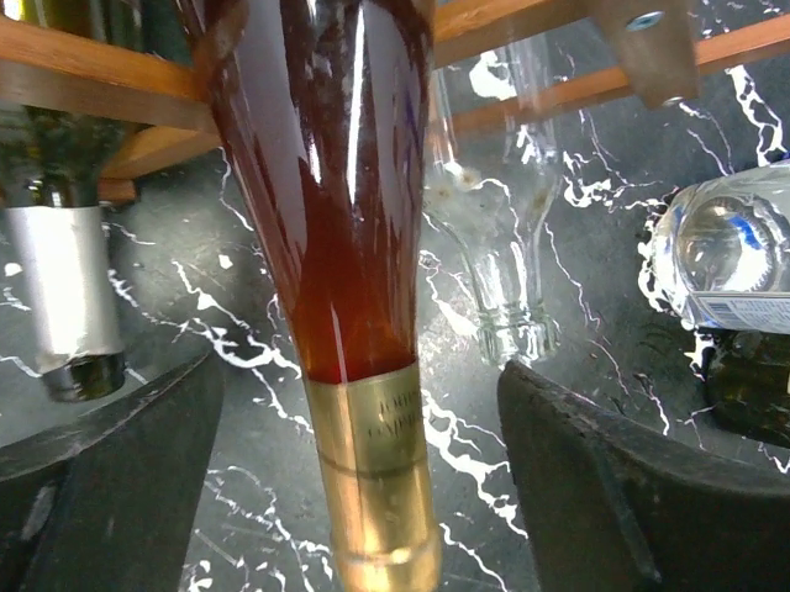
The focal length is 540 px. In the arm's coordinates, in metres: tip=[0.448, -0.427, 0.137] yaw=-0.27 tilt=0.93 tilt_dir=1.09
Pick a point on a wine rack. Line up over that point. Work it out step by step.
Wine rack: at (9, 61)
Going straight down, the gripper lands at: (355, 364)
Gap right in the image: about -0.075 m
Gap up in the image: about 0.059 m
Image right, in the arm's axes = (cos(yaw), sin(yaw)) = (cos(-0.27), sin(-0.27)) = (0.964, -0.267)
Image up, in the arm's axes = (-sin(yaw), cos(yaw)) = (0.267, 0.964)
Move = gap right * image right + gap up * image up = -0.075 * (0.964, -0.267) + 0.059 * (0.267, 0.964) = (-0.057, 0.077) m
New position = tip + move = (0.448, -0.427) + (-0.057, 0.077) = (0.391, -0.350) m
Length of the move = sqrt((-0.057)^2 + 0.077^2) = 0.096 m
Lined up before the move (within 0.02 m)? 0.096 >= 0.02, so no
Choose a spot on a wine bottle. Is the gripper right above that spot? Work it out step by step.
Wine bottle: at (41, 148)
Going straight down, the gripper lands at: (355, 364)
Gap right in the image: about -0.091 m
Gap up in the image: about 0.065 m
Image right, in the arm's axes = (cos(yaw), sin(yaw)) = (cos(-0.27), sin(-0.27)) = (0.964, -0.267)
Image up, in the arm's axes = (-sin(yaw), cos(yaw)) = (0.267, 0.964)
Move = gap right * image right + gap up * image up = -0.091 * (0.964, -0.267) + 0.065 * (0.267, 0.964) = (-0.070, 0.087) m
New position = tip + move = (0.448, -0.427) + (-0.070, 0.087) = (0.378, -0.340) m
Length of the move = sqrt((-0.070)^2 + 0.087^2) = 0.112 m
Lined up (within 0.02 m)? 0.112 >= 0.02, so no
